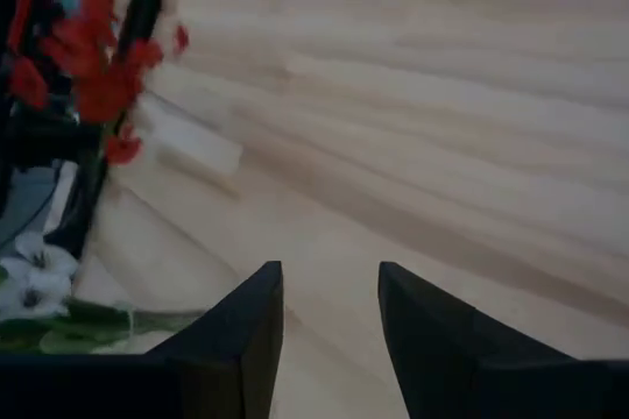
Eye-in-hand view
Relative to my gripper, is the red flower at x=29, y=89 on the left or the right?
Measured against the claw, the red flower at x=29, y=89 lies left.
In the camera's picture, would you move the gripper up or down to point at the red flower at x=29, y=89?
Seen from the hand camera, aiming at the red flower at x=29, y=89 calls for a shift up.
How far in front of the end effector tip, along its axis, is the red flower at x=29, y=89?
Looking down the gripper's axis, the fingertips are behind the red flower at x=29, y=89 by 324 mm.
